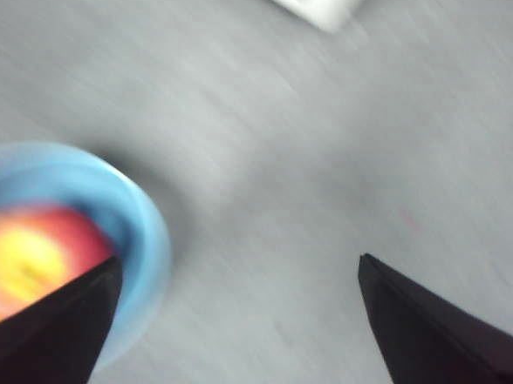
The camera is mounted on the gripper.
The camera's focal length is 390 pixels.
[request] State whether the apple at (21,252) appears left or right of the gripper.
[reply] left
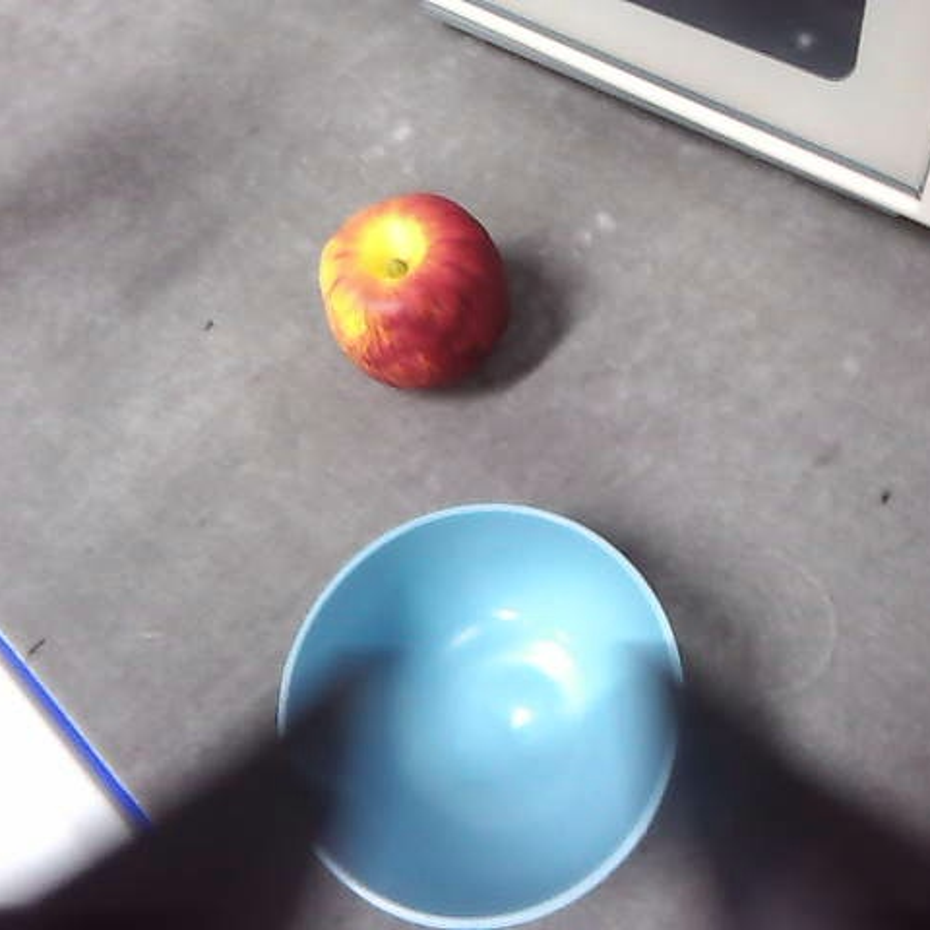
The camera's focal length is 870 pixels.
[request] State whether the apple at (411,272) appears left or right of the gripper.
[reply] left
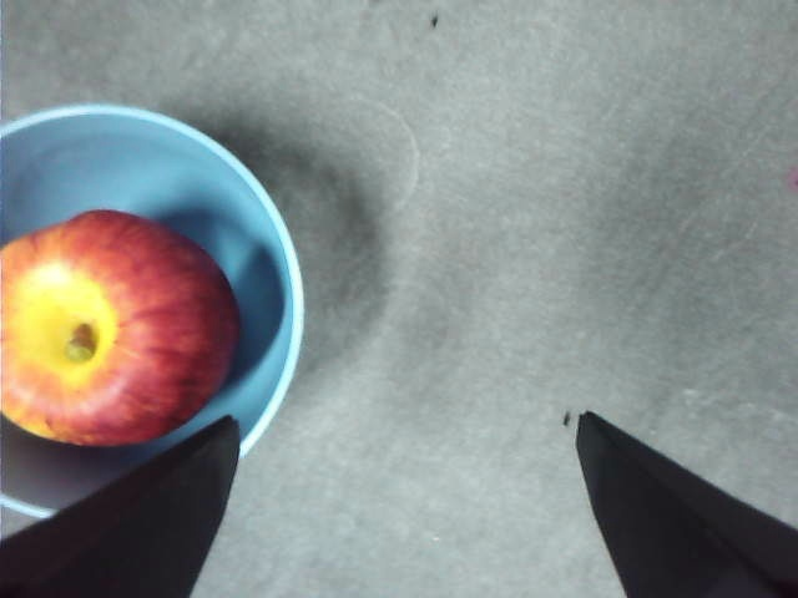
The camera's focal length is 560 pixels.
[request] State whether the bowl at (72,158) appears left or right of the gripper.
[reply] left
